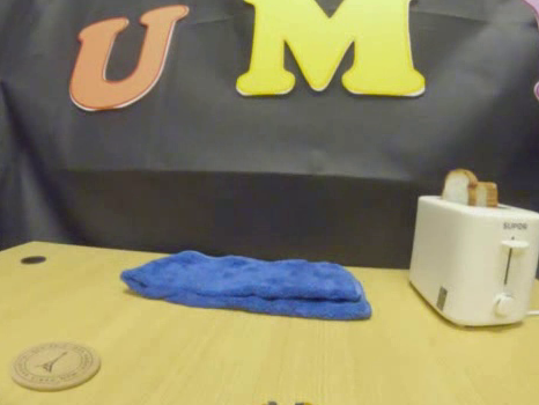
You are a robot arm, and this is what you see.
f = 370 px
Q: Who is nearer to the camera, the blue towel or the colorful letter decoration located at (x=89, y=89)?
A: blue towel
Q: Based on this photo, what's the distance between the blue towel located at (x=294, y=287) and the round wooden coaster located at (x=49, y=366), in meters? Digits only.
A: 0.325
